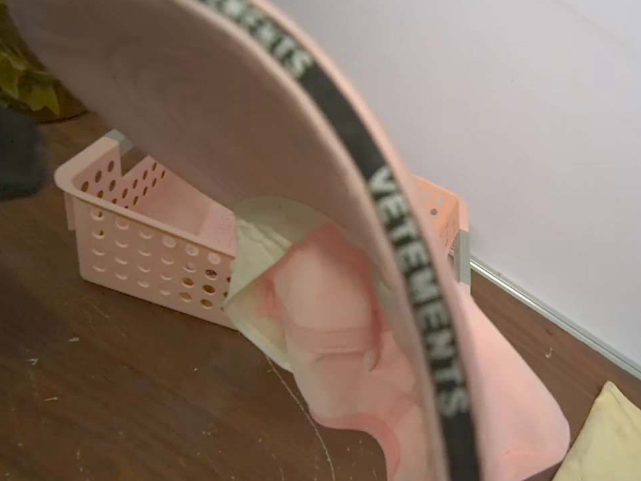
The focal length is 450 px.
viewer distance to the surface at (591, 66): 41 centimetres
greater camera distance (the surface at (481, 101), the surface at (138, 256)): the surface at (481, 101)
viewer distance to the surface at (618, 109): 41 centimetres
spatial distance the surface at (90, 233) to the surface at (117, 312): 6 centimetres
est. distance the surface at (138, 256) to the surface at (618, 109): 45 centimetres
